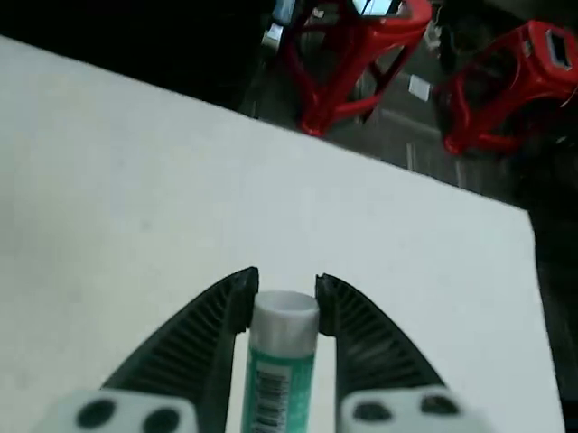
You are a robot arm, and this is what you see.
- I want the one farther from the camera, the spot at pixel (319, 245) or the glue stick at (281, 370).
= spot at pixel (319, 245)
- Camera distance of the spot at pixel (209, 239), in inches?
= 14.5
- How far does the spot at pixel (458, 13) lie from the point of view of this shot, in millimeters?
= 2099
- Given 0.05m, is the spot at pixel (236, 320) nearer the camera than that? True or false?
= false
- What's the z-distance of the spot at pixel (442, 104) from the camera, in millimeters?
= 1862
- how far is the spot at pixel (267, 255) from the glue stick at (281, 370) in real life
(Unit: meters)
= 0.269
